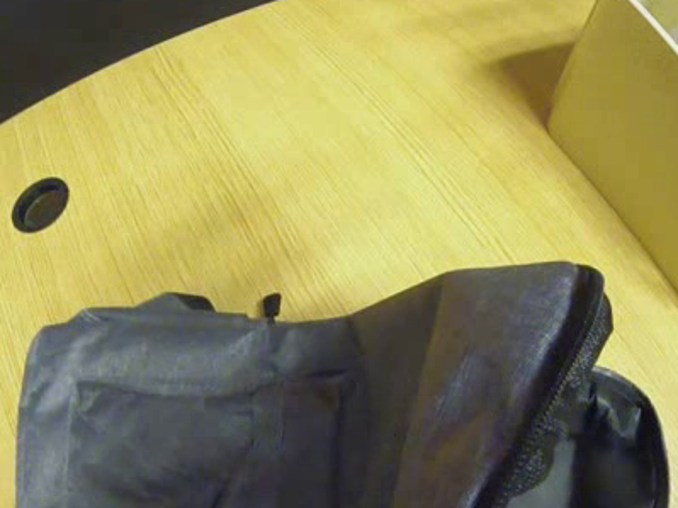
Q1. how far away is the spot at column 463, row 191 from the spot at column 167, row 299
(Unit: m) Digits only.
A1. 0.236

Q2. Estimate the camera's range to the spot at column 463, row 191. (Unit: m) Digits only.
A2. 0.410

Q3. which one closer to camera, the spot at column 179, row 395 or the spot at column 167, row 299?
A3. spot at column 179, row 395

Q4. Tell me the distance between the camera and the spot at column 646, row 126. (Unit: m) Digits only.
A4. 0.329

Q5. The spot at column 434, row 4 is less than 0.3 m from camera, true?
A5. no

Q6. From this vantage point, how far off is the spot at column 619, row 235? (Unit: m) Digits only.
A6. 0.392

